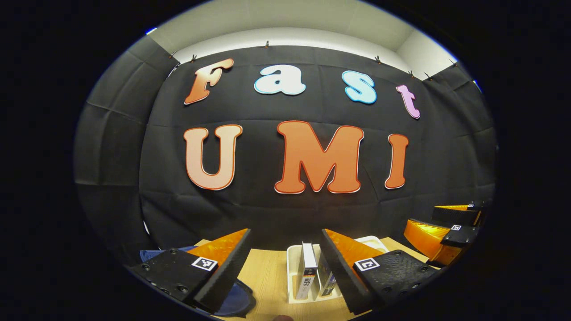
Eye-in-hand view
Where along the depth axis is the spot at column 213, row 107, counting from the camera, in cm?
57.5 cm.
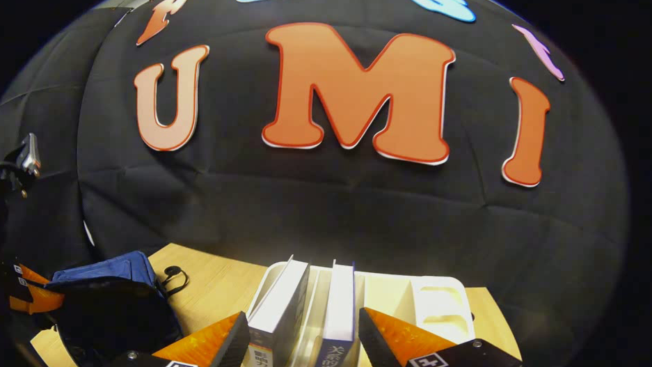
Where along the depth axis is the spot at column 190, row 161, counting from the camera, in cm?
46.1 cm.
